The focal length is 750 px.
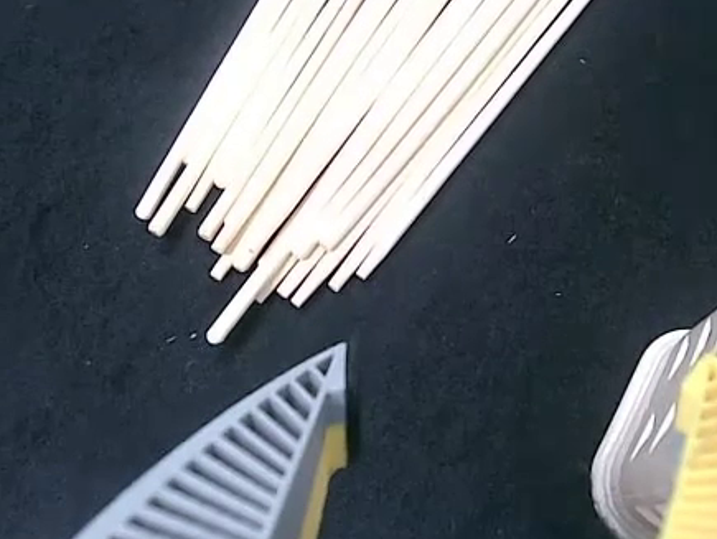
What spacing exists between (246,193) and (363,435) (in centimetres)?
9.6

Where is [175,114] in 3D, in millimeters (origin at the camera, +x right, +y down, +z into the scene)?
(-70, -59, 288)

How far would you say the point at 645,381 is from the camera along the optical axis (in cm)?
23.5

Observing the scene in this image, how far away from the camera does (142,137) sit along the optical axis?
0.286 metres

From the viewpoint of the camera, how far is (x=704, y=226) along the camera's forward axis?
0.262 meters

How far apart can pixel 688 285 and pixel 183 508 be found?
21.3cm

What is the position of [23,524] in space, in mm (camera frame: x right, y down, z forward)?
(-107, 82, 250)

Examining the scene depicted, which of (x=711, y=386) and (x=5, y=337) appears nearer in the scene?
(x=711, y=386)

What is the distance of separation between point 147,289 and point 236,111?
2.89 inches

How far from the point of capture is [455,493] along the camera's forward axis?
0.797 feet

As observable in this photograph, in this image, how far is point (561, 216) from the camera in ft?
0.866

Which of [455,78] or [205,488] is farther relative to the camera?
[455,78]

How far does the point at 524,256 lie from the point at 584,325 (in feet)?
0.101

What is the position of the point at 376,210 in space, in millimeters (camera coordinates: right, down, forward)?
(6, -21, 267)

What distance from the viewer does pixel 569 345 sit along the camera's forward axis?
0.252 meters

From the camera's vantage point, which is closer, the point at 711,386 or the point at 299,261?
the point at 711,386

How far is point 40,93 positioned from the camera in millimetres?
290

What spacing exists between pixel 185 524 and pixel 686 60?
26.1cm

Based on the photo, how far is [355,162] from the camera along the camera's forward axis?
0.893ft

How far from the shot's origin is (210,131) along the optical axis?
0.923 feet

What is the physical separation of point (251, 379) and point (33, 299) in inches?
3.29
